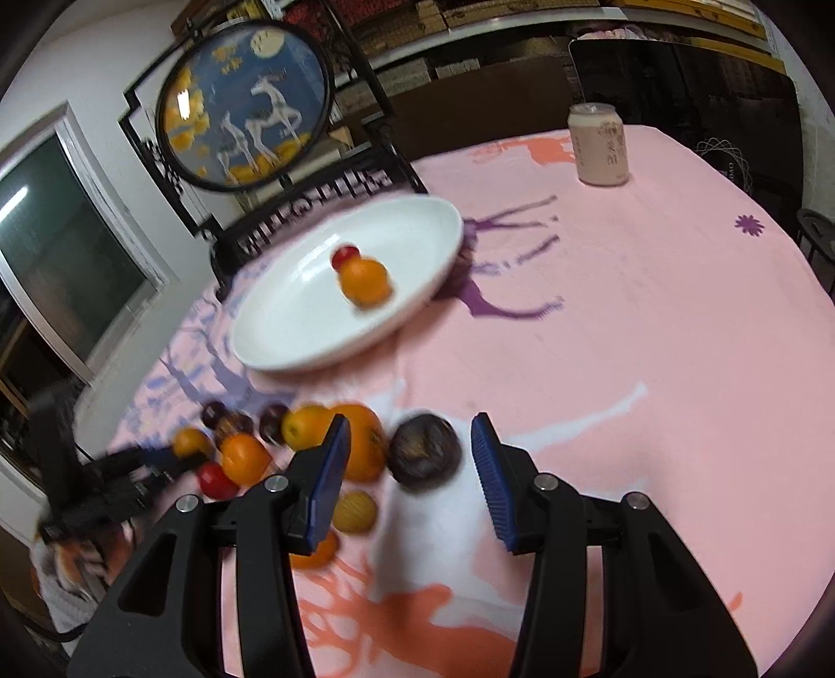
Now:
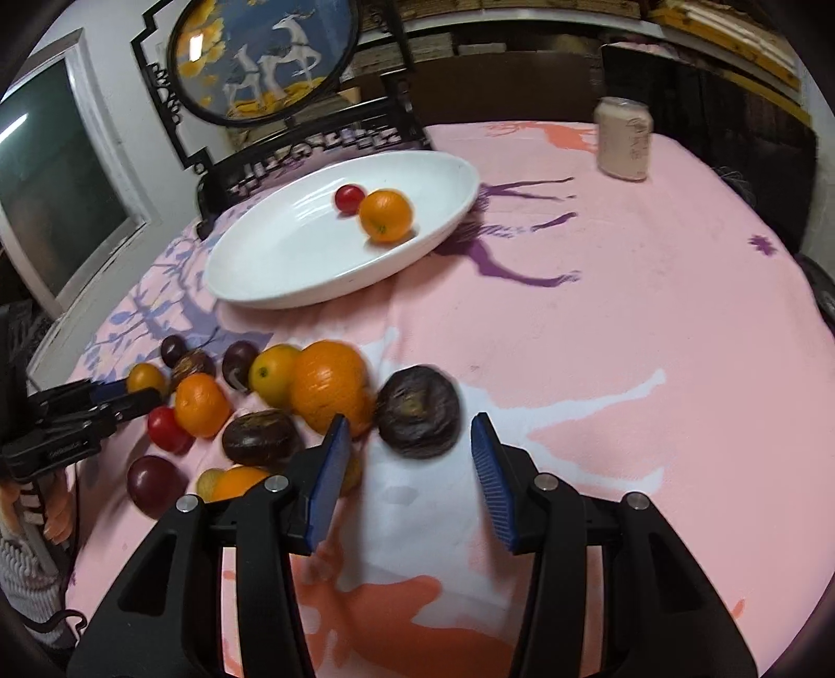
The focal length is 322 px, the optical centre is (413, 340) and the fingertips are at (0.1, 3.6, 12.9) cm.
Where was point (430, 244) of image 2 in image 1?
[425, 293]
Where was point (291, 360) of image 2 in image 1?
[315, 418]
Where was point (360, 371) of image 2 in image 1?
[374, 422]
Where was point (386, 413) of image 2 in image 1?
[395, 456]
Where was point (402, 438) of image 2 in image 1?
[411, 474]
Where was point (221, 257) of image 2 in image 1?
[243, 326]
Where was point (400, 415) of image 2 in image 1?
[407, 455]
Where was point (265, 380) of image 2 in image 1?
[296, 438]
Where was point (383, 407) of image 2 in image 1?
[393, 452]
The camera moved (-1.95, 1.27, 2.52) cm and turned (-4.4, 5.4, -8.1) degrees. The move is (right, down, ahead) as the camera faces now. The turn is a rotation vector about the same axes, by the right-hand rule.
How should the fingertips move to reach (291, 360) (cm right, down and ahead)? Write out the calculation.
In image 1: (315, 418)
Lens distortion: too large to triangulate
Estimated depth: about 15.2 cm
Right of the camera: about -6.1 cm
Down from the camera: about 1.0 cm
Offset = (right, down, depth) - fingertips = (-6.1, 1.0, 15.2) - (0.1, 3.6, 12.9) = (-6.2, -2.6, 2.3) cm
Between the fingers? no
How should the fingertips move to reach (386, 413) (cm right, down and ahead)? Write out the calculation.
In image 1: (395, 456)
Lens distortion: small
Corrected for the turn = (395, 456) rotated by (4.4, -5.4, 8.1) degrees = (351, 424)
Parallax in x = 351 - 386 = -35 px
Pixels from centre = 351 - 413 = -62 px
Depth = (focal length * move right - pixels from centre * move ahead) / parallax = (322 * (-1.95) - (-62) * 2.52) / (-35) = (-627.9 - (-156.24)) / (-35) = -471.66 / (-35) = 13.5 cm
Right of the camera = (x - centre x) * depth / focal length = (386 - 413) * 13.5 / 322 = -1.1 cm
Down from the camera = (y - centre y) * depth / focal length = (413 - 340) * 13.5 / 322 = 3.1 cm
Offset = (right, down, depth) - fingertips = (-1.1, 3.1, 13.5) - (0.1, 3.6, 12.9) = (-1.2, -0.5, 0.6) cm
Between the fingers? maybe
